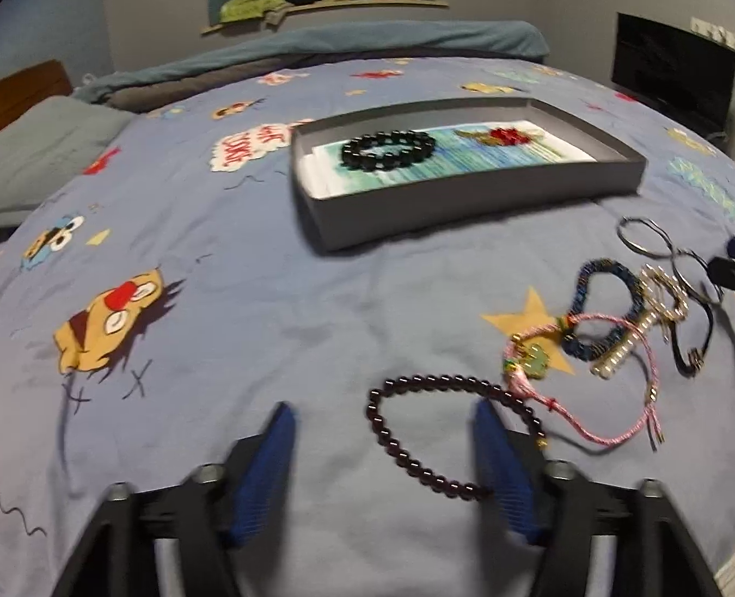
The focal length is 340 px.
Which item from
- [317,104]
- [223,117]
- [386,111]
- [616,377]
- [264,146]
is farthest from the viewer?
[223,117]

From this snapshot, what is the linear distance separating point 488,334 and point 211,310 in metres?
0.140

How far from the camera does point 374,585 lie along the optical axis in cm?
8.2

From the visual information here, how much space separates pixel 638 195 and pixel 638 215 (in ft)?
0.159

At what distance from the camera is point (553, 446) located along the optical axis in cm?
10.9

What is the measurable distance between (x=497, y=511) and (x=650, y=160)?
456 millimetres

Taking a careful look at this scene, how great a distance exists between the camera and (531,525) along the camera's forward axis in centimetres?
5.5

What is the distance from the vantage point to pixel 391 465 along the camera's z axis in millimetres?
112

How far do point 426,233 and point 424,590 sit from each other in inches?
7.29

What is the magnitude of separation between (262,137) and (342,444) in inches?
15.14

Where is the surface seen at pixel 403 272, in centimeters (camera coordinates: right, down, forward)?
(1.9, -1.4, 17.6)

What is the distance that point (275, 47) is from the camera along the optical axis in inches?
34.06

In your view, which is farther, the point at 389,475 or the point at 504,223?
the point at 504,223

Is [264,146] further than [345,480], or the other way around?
[264,146]

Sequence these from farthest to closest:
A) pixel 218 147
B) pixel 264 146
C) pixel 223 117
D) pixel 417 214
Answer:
pixel 223 117 > pixel 218 147 > pixel 264 146 > pixel 417 214

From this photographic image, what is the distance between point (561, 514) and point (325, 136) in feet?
1.171

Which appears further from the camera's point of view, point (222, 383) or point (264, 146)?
point (264, 146)

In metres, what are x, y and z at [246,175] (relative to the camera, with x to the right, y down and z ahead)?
(-0.118, -0.121, 0.297)

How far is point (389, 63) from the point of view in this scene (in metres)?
0.823

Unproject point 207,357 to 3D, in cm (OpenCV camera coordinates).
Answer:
(-7.5, 2.6, 14.2)

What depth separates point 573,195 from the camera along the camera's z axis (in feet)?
0.701

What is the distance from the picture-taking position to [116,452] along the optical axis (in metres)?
0.111

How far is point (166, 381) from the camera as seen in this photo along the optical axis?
0.133 metres
